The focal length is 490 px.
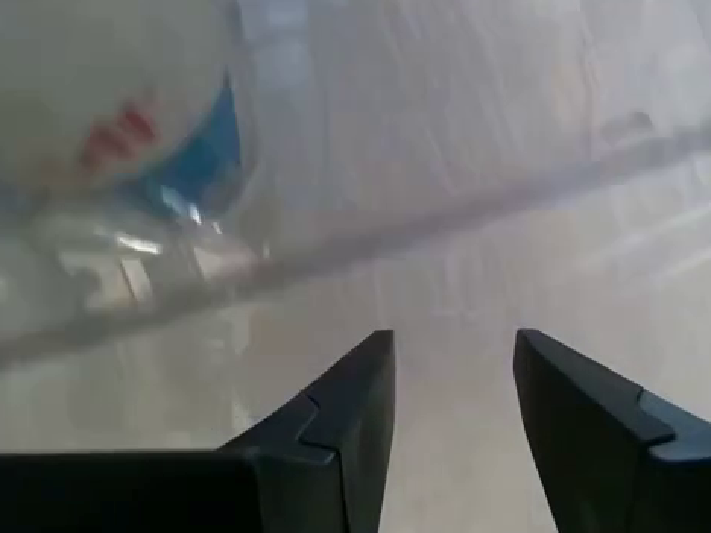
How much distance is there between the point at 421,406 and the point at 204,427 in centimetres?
6.8

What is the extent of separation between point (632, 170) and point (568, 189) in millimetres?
28

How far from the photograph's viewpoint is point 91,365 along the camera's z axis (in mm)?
154

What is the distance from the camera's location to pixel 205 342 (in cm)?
15.7

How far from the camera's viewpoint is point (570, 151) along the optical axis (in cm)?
17.1

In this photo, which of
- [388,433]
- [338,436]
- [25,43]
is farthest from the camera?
[25,43]

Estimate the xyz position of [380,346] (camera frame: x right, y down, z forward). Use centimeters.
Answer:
(0.5, 1.5, 9.5)

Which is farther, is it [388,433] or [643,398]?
[388,433]

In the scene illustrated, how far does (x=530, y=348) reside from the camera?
91 mm

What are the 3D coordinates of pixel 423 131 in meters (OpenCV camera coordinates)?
(0.023, -0.046, 0.167)

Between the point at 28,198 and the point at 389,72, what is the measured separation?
11.6cm

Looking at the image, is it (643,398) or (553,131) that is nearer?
(643,398)

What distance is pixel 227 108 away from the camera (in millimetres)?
161

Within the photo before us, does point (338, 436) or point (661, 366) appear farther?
point (661, 366)

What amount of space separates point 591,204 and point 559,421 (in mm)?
118

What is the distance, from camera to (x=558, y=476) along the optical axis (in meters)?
0.079

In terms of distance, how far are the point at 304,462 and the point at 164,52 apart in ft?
0.495

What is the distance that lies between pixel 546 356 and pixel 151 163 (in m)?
0.129

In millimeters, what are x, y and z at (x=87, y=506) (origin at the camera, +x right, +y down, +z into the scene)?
(-20, 18, 39)

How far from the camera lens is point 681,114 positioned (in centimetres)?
17.6

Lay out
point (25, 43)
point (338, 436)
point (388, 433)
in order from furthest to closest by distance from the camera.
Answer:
point (25, 43)
point (388, 433)
point (338, 436)

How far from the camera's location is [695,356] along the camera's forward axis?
0.172 metres

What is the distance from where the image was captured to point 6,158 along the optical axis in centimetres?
15.5
